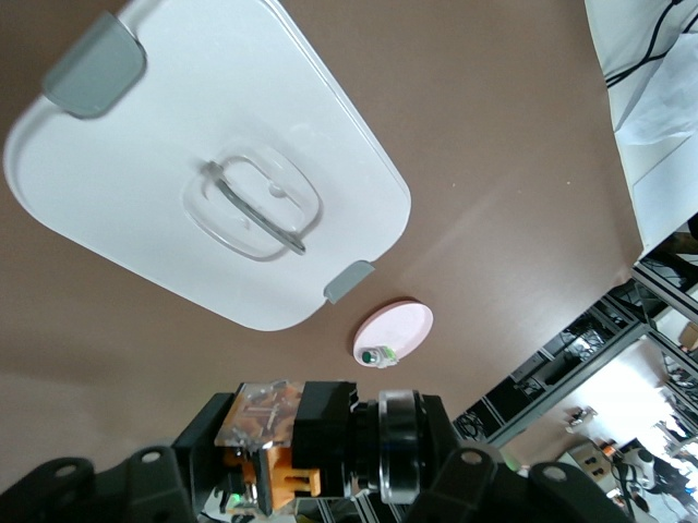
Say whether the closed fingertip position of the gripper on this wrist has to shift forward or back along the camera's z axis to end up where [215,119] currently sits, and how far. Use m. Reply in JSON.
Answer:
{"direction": "forward", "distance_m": 0.152}

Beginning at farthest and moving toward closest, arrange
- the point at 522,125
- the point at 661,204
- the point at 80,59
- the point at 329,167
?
1. the point at 661,204
2. the point at 522,125
3. the point at 329,167
4. the point at 80,59

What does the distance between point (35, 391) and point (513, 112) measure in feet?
2.642

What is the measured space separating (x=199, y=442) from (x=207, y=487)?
1.7 centimetres

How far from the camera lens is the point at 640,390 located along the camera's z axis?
2.303m

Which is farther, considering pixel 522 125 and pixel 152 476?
pixel 522 125

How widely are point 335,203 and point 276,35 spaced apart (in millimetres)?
159

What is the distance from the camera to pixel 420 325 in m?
0.889

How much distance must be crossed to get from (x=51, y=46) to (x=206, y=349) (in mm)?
452

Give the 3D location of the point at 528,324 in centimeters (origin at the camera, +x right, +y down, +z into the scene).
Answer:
(48.2, 15.9, 115.4)

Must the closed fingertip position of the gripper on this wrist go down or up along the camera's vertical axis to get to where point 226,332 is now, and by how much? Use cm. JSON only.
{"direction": "down", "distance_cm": 4.4}

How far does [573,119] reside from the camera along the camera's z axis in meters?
0.710

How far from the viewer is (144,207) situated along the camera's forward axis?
1.109 ft

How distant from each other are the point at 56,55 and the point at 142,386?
0.489 meters

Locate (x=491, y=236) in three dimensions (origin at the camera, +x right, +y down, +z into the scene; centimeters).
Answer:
(27.0, -5.7, 82.0)

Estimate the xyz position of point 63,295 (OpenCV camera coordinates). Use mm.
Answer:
(-357, 37, 518)

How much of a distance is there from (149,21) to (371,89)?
30.6 centimetres

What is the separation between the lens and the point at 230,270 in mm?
413

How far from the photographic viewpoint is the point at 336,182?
395 millimetres

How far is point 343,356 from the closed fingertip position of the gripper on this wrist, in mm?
708

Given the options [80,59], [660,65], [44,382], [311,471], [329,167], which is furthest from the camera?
[660,65]

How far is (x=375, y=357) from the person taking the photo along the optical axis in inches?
34.31

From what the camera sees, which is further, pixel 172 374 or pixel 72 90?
pixel 172 374

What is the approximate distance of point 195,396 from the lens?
74.0cm

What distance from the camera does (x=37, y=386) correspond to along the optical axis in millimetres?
583

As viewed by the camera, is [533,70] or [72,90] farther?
[533,70]

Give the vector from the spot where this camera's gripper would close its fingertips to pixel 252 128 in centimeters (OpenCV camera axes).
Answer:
(-6.8, -17.1, 16.8)
